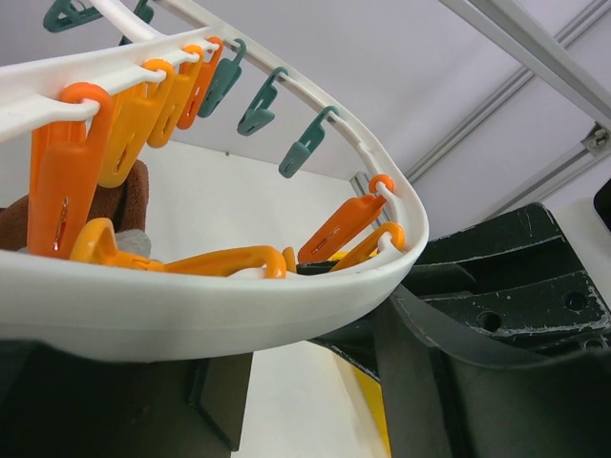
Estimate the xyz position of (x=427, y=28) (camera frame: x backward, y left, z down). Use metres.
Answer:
(-0.683, -0.216, -0.373)

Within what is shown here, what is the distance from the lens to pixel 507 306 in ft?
0.493

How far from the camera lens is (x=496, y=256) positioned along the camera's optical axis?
0.543ft

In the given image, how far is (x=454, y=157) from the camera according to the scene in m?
0.992

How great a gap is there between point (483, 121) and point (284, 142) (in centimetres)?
51.6

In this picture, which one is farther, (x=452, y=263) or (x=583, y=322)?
(x=452, y=263)

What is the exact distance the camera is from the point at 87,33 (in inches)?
20.28

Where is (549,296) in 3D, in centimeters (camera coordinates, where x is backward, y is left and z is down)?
(-14.7, -9.6, 2.7)

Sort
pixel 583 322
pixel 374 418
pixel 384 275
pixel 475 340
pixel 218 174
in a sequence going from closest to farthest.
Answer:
pixel 475 340 < pixel 384 275 < pixel 583 322 < pixel 374 418 < pixel 218 174

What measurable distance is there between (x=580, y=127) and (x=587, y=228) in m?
0.766

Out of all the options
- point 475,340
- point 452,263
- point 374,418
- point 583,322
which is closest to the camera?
point 475,340

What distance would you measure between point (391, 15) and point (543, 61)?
358 millimetres

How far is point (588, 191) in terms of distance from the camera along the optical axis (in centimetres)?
71.3

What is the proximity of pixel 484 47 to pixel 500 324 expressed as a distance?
80.4cm

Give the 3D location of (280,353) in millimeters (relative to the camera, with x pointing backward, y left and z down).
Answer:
(-574, 46, 191)

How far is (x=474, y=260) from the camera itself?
6.57 inches

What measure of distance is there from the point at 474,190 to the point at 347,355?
0.878 meters

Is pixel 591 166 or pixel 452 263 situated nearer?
pixel 452 263

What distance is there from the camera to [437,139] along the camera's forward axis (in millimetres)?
997

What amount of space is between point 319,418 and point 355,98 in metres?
0.602

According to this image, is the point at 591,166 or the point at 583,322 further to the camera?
the point at 591,166

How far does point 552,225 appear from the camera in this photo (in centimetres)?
16.2

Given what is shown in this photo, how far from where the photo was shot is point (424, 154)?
103.3cm
